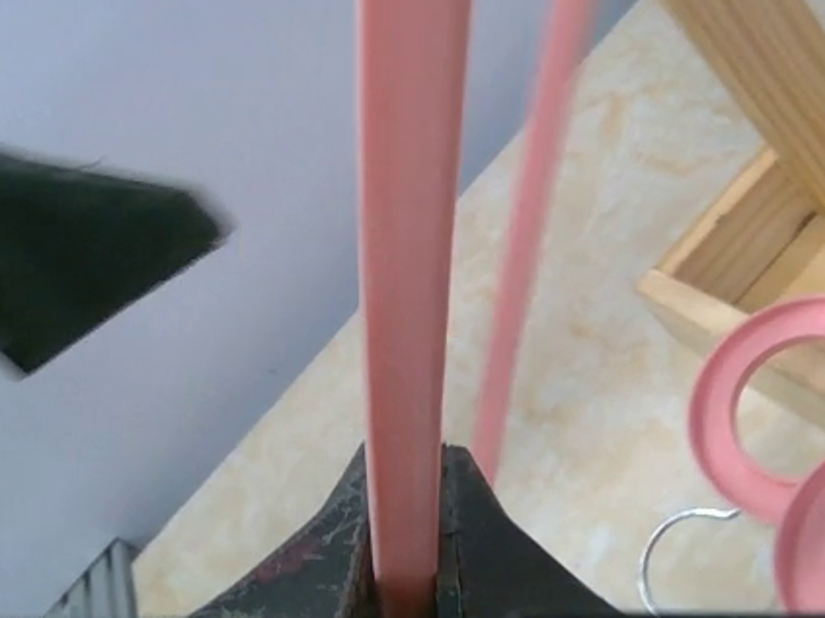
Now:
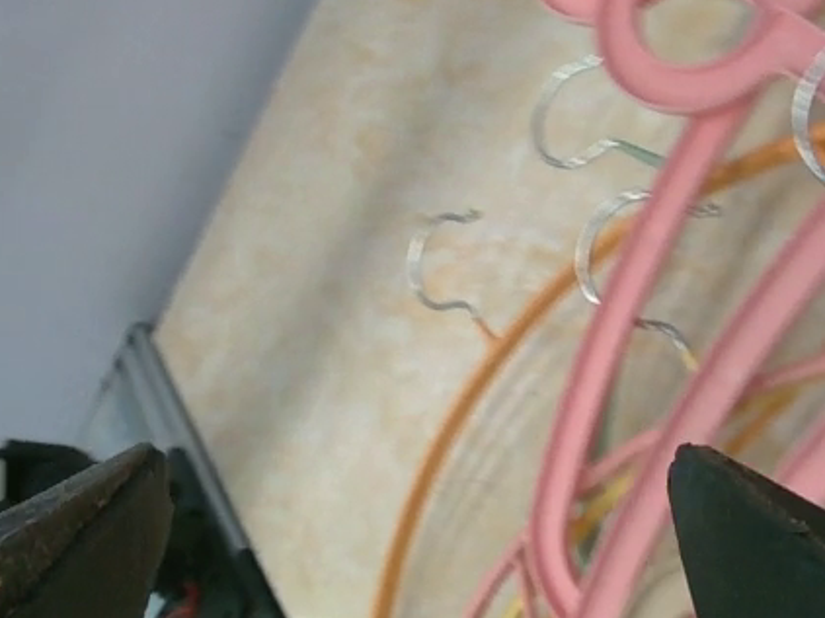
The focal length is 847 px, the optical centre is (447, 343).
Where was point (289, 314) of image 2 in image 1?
hidden
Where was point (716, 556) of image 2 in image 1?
on the gripper
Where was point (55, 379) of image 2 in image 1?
[9, 580]
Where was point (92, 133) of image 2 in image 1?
[132, 341]
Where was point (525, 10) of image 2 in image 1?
[628, 371]
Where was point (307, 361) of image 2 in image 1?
out of view
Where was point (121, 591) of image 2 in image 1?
on the gripper
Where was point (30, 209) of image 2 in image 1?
[42, 402]
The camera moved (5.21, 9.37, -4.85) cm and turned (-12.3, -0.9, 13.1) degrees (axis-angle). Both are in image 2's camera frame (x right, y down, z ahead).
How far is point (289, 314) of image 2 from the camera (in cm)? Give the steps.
In image 1: hidden, so can't triangulate
Depth by eye ≈ 62.5 cm
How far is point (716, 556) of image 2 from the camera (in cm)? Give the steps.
In image 1: it moves with the camera, so can't triangulate
Depth by eye ≈ 12.6 cm
